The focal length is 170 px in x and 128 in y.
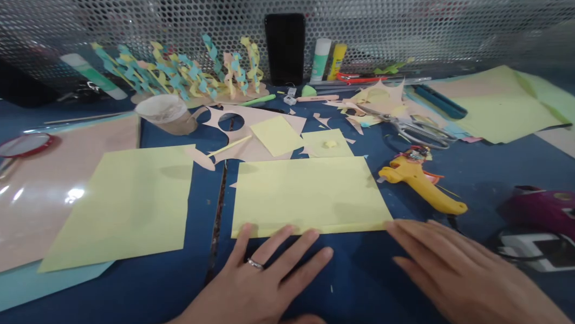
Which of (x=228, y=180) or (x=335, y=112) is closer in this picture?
(x=228, y=180)

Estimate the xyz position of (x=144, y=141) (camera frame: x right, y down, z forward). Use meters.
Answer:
(-0.269, -0.051, 0.320)

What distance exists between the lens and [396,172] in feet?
0.813

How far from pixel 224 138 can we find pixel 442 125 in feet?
1.367

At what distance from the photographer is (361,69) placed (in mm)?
412

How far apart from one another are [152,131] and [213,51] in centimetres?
24.9

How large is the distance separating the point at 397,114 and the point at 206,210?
414mm

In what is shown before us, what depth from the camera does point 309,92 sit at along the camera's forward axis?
1.234 feet

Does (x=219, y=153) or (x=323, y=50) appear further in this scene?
(x=323, y=50)

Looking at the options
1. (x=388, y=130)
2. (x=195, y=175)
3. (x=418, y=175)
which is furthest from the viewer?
(x=388, y=130)

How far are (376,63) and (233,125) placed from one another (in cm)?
41.1

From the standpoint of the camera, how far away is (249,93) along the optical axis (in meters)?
0.391

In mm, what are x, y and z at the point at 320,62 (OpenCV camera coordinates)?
(73, -291, 355)

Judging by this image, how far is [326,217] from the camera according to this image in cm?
23.5

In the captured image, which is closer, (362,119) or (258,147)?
(258,147)

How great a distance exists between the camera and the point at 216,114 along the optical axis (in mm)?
301

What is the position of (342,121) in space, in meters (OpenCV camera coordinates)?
(0.109, -0.107, 0.332)

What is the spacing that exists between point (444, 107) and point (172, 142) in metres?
0.546

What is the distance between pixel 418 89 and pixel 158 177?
1.875 feet

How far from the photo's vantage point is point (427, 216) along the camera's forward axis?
0.235m

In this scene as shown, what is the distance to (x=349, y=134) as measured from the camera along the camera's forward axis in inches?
12.47

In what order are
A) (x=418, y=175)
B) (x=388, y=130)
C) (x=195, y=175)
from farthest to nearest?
(x=388, y=130), (x=195, y=175), (x=418, y=175)

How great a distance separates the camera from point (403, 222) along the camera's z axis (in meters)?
0.205
